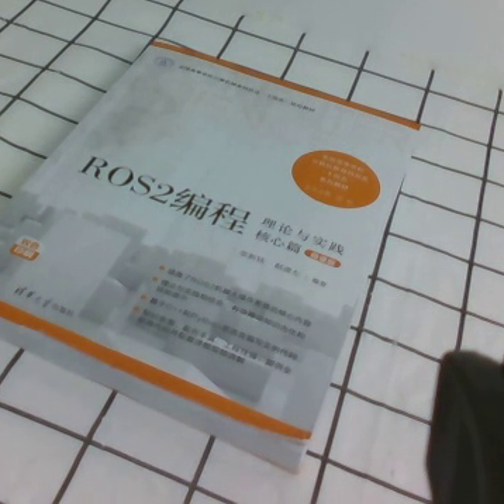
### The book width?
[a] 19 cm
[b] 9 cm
a

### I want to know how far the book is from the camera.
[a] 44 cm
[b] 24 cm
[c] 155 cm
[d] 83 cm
a

